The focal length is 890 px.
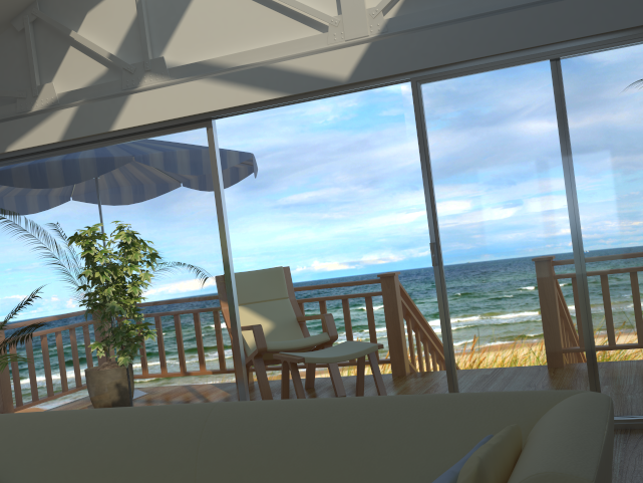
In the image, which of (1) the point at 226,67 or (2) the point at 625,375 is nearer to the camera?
(2) the point at 625,375

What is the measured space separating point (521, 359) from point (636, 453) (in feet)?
2.72

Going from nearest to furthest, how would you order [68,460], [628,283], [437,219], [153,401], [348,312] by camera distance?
[68,460] → [628,283] → [437,219] → [153,401] → [348,312]

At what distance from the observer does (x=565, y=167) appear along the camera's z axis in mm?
4711

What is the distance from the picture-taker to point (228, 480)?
2671 millimetres

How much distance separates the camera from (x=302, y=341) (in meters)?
6.42

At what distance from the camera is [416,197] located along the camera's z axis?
1164 cm

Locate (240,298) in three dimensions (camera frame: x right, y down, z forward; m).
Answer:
(-0.64, 0.45, 6.98)

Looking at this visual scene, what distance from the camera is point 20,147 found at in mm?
5838

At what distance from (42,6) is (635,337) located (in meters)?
4.20

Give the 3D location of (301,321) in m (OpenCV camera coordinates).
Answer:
(-0.16, 0.64, 7.06)

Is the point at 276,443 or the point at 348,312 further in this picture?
the point at 348,312

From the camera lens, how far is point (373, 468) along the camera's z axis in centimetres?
252

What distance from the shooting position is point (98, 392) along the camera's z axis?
585 centimetres

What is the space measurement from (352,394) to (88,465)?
12.6 feet

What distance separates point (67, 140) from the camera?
572cm

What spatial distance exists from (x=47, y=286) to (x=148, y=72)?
64.3 inches

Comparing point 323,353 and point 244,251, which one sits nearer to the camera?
point 323,353

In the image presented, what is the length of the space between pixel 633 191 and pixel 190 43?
2715mm

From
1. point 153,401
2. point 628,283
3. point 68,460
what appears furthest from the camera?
point 153,401

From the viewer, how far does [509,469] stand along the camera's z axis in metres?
2.07

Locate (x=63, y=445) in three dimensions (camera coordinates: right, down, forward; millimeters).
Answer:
(-870, 688, 2946)

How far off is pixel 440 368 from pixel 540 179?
3.95 meters
